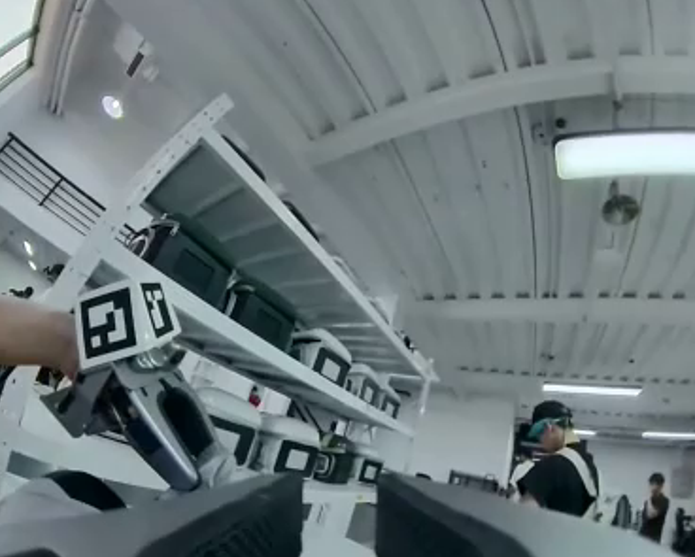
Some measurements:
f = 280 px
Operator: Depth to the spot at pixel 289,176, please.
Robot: 1.88 m from the camera.
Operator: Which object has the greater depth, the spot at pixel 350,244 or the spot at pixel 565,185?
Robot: The spot at pixel 350,244 is further away.
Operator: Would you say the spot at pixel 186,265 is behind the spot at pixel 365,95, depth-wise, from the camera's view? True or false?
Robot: false
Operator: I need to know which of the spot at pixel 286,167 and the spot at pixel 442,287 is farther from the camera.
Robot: The farther one is the spot at pixel 442,287.
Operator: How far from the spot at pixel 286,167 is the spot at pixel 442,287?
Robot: My estimate is 1.89 m.
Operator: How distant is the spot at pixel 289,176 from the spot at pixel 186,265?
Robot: approx 1.31 m
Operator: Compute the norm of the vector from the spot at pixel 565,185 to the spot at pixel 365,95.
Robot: It's about 1.31 m.
